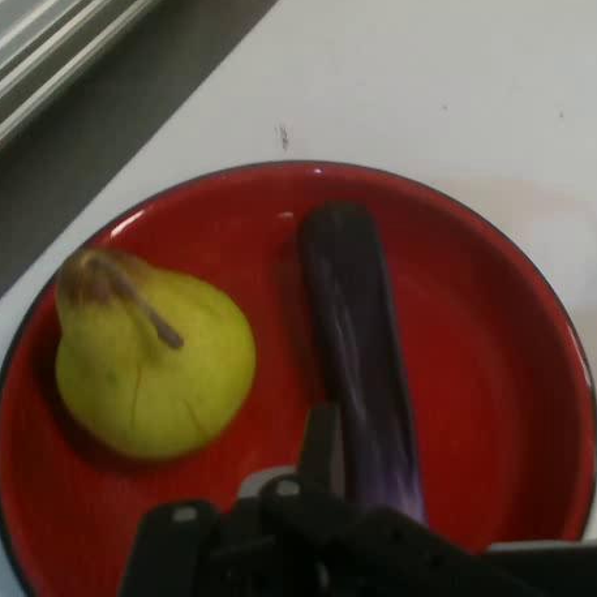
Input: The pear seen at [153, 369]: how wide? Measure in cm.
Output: 7.4 centimetres
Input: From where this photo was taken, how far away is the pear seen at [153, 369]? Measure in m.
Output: 0.287 metres
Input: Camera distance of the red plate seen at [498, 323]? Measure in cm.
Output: 37.0 centimetres
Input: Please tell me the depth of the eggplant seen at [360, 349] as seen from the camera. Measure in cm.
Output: 33.3 centimetres
